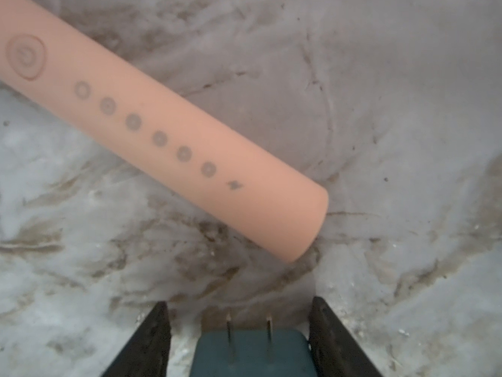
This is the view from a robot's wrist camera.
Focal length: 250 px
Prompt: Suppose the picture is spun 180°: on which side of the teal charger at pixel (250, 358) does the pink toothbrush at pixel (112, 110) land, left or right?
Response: right

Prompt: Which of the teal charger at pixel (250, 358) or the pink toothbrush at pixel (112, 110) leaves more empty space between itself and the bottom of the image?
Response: the pink toothbrush

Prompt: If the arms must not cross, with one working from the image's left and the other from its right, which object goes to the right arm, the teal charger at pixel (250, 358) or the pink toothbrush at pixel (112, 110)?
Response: the teal charger

